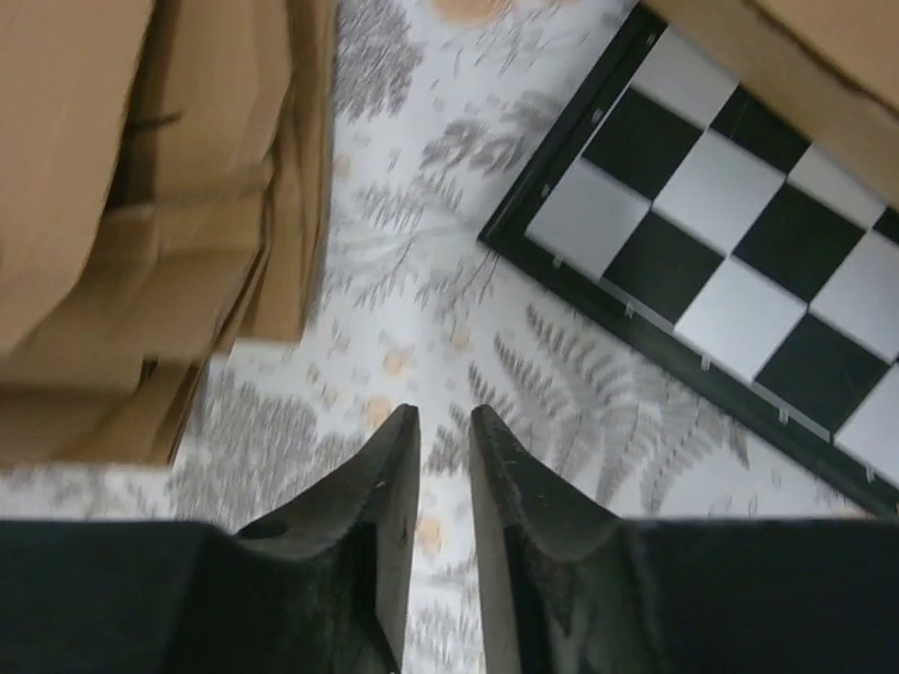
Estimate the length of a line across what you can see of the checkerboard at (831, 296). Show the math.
True size ~ 9.5 cm
Opposite edges: (748, 421), (891, 208)
Size in pixels = sqrt((891 - 748)**2 + (421 - 208)**2) = 257 px
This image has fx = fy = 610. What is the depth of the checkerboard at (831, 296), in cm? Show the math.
Distance = focal length * true size / size in pixels = 610 * 9.5 / 257 = 22.5 cm
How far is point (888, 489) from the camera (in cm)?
22.6
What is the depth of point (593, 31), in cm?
26.3
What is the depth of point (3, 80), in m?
0.280
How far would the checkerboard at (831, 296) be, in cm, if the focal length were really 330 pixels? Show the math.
Distance = focal length * true size / size in pixels = 330 * 9.5 / 257 = 12.2 cm
